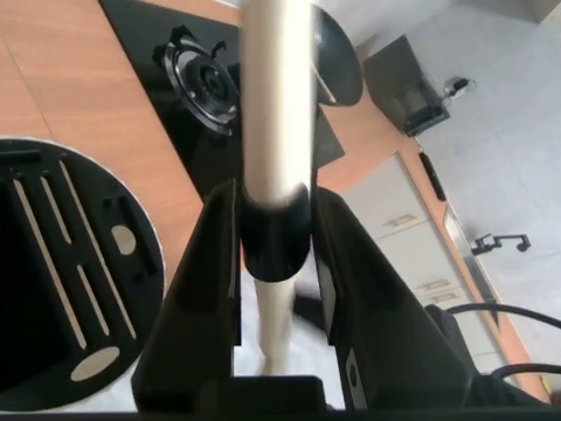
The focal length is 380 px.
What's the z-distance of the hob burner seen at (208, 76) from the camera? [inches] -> 27.8 inches
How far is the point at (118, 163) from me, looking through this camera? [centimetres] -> 48.9 centimetres
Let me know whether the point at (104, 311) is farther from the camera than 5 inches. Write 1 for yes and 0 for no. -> 1
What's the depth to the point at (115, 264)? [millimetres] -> 205 millimetres
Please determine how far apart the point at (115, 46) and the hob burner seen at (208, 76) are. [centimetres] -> 18.3 centimetres
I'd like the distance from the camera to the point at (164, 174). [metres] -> 0.552 metres
